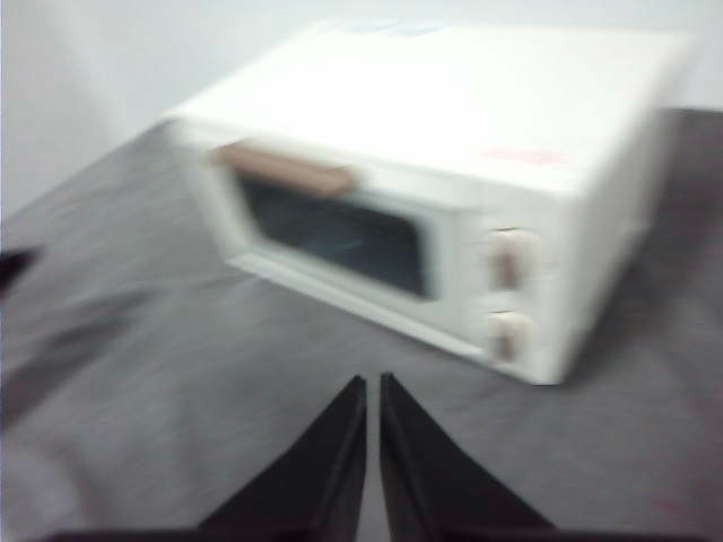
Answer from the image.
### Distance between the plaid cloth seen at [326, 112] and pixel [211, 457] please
This photo doesn't show any plaid cloth.

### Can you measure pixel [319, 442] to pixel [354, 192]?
Straight line: 28.5 cm.

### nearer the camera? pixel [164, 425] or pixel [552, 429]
The closer one is pixel [552, 429].

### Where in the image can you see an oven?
[441, 191]

